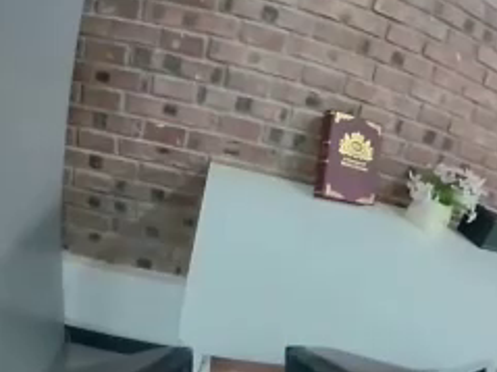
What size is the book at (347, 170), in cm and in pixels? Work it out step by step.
Real span ≈ 21.3 cm
Edge pixels: (344, 200), (354, 117)
Span in pixels = √((354 - 344)² + (200 - 117)²) = 84 px
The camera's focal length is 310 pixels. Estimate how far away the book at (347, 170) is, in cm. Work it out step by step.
Distance = focal length × real span / span in pixels = 310 × 21.3 / 84 = 78.6 cm
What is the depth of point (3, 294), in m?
0.526
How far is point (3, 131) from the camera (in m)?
0.450
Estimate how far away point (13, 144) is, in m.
0.489
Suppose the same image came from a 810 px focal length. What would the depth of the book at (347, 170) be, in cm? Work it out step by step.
Distance = focal length × real span / span in pixels = 810 × 21.3 / 84 = 205.4 cm
